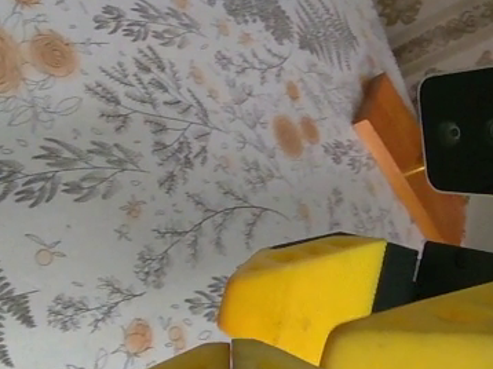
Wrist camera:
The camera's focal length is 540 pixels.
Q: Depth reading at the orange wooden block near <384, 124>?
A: About 584 millimetres.
